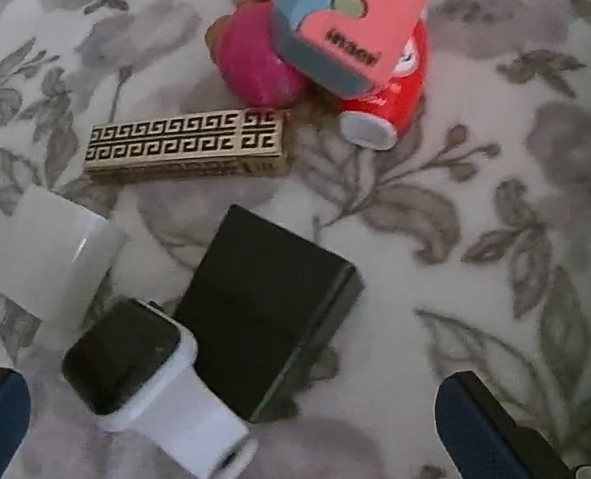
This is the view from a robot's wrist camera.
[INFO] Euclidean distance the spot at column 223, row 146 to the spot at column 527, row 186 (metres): 0.105
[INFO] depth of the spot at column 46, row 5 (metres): 0.243
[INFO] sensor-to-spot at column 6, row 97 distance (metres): 0.225
